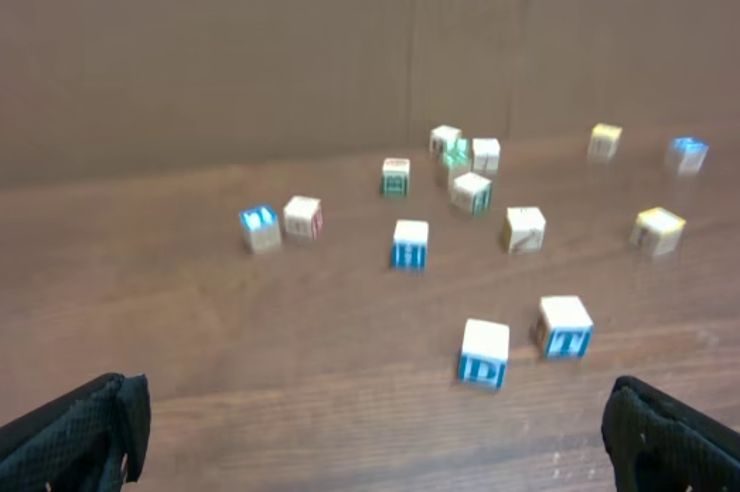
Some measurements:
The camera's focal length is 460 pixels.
If a finger tracing straight across the picture must touch the pale wooden alphabet cube at (304, 207) before the lettered cube at (487, 335), does it start from the left or right?
=> left
Measuring how far the lettered cube at (487, 335) is from the pale wooden alphabet cube at (304, 207), with the tape's end hooked on the lettered cube at (487, 335), which way does the tape run across the photo: right or left?
=> left
If you cropped rows off the top of the photo one at a time, which of the lettered cube at (487, 335) or the pale wooden alphabet cube at (304, 207) would disappear first?
=> the pale wooden alphabet cube
